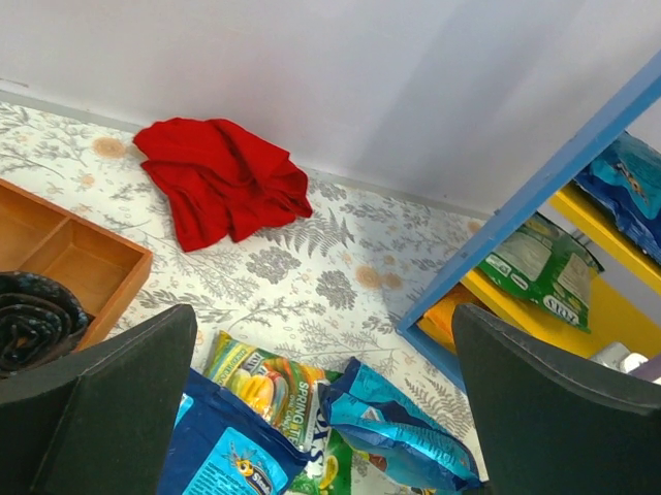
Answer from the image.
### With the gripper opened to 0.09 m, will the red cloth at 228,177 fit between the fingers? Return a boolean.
false

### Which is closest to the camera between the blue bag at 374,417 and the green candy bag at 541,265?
the blue bag

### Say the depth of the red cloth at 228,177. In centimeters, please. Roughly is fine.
approximately 56 cm

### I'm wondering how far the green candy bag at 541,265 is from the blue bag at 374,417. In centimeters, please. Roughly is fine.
approximately 27 cm

